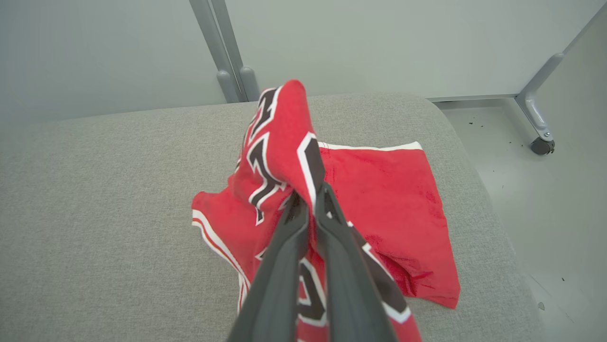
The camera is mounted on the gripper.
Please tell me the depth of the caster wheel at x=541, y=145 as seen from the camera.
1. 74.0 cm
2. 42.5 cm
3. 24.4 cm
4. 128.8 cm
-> 1. 74.0 cm
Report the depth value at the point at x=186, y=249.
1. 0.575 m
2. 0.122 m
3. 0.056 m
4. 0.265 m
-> 4. 0.265 m
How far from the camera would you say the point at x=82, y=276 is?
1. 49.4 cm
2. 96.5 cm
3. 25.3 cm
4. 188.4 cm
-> 3. 25.3 cm
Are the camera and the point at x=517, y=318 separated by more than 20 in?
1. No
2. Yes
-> 1. No
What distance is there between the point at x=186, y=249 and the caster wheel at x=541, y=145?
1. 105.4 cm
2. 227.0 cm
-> 1. 105.4 cm
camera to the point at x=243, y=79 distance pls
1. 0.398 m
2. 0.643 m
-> 2. 0.643 m
